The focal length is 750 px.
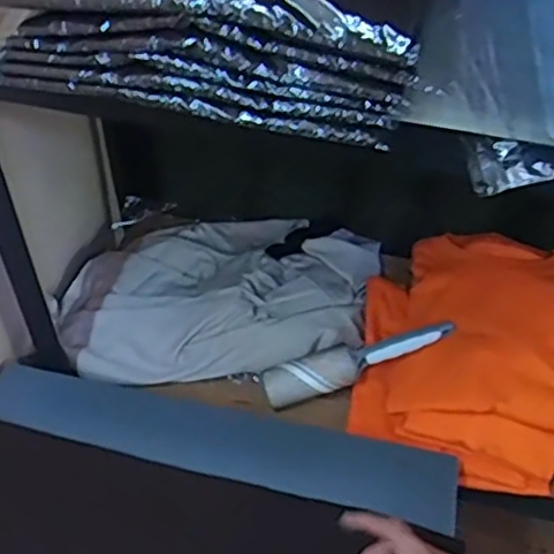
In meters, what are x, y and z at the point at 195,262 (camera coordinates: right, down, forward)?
(-0.110, -0.020, 1.005)

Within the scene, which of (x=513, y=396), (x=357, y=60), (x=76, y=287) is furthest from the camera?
(x=76, y=287)

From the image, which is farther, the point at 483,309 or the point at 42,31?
the point at 483,309

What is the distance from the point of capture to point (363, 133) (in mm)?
461

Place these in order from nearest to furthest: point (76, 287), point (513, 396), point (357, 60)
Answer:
point (357, 60)
point (513, 396)
point (76, 287)

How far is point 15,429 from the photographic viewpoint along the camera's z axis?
0.783m

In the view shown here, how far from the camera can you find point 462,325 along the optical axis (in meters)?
0.862

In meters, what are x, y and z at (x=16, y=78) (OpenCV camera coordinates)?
(-0.174, -0.132, 0.496)

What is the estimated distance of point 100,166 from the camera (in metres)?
1.027

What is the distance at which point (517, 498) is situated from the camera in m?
0.809

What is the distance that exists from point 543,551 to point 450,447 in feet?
1.506

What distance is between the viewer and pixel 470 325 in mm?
856

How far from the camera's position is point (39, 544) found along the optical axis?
2.629ft

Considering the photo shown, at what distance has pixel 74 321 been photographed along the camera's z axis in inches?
36.16

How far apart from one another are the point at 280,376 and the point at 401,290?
0.687 feet

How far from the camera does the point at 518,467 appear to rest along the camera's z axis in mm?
803

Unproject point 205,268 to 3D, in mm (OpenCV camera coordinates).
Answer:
(-95, -11, 1001)

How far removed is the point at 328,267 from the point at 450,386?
24.5 centimetres

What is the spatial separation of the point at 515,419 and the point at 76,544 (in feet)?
1.587

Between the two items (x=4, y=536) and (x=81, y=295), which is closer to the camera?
(x=4, y=536)

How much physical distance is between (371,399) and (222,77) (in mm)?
495

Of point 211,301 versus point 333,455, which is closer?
point 333,455

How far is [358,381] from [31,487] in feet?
1.239
